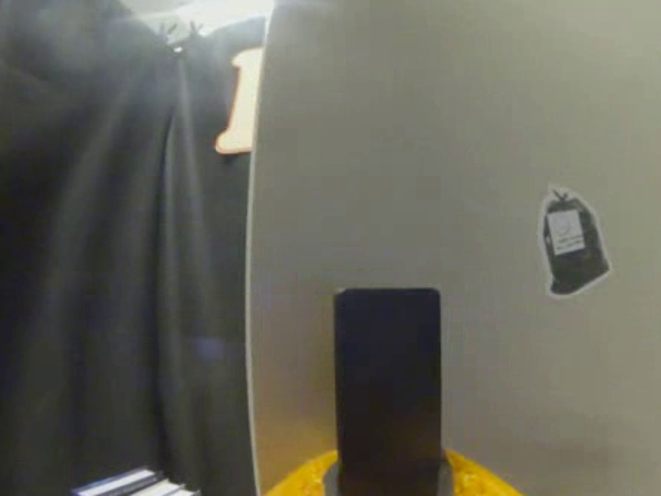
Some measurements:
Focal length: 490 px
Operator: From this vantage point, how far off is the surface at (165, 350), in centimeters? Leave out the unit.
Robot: 101.2
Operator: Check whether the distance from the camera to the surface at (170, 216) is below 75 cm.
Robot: No
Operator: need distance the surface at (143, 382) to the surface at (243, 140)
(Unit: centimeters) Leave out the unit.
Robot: 64.1
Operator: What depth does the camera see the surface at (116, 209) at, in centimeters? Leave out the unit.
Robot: 97.6
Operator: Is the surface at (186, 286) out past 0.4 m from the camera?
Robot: Yes
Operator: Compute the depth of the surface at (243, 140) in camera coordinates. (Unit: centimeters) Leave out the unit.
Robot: 106.6
